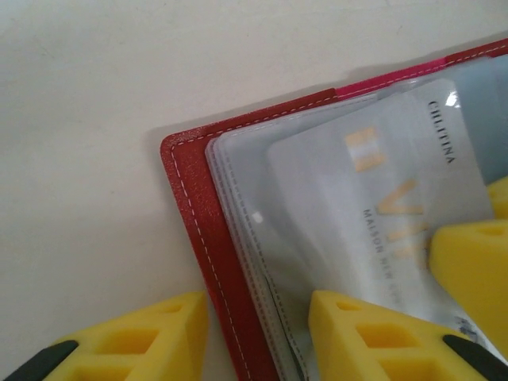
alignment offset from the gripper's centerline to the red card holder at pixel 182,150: 2.4 cm to the left, 4.1 cm up
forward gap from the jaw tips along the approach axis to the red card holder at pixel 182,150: 2.2 cm
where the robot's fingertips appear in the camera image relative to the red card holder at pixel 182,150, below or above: below
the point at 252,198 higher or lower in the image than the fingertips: higher
